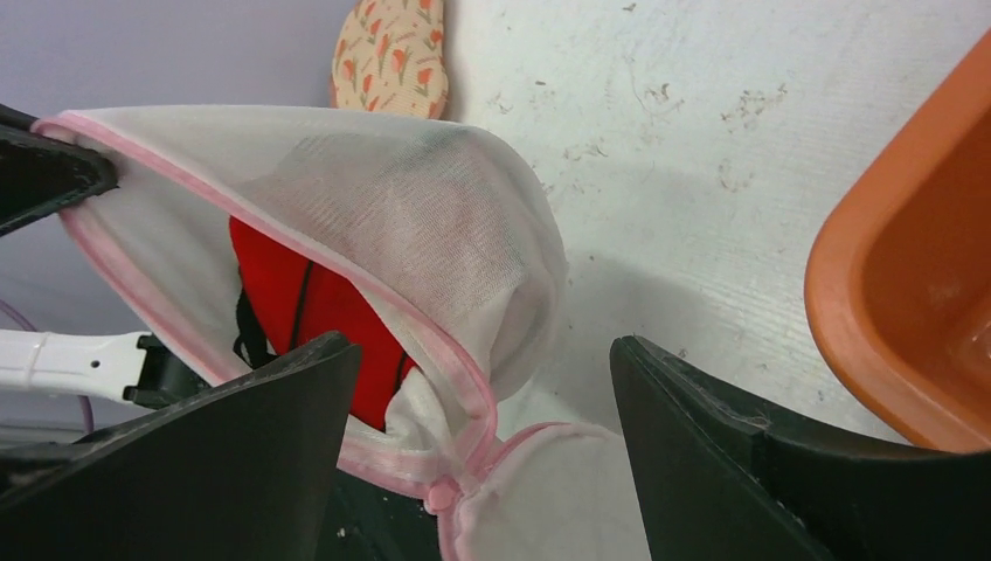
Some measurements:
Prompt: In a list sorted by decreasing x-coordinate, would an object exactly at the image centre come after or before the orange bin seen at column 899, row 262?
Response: after

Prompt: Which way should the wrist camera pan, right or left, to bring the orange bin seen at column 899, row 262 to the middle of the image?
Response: right

